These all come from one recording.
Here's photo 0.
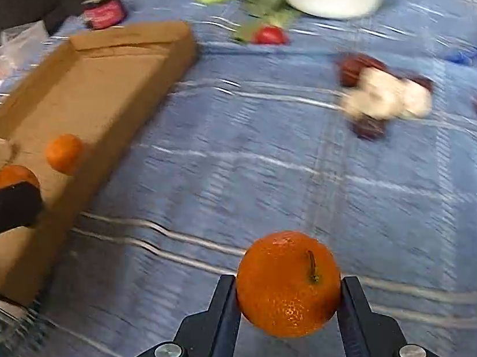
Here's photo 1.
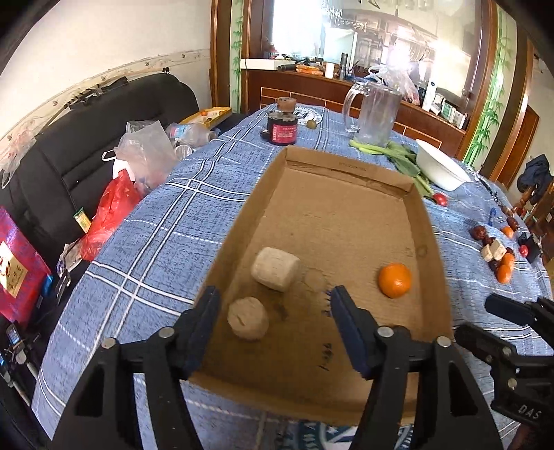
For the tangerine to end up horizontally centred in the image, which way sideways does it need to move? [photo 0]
Right
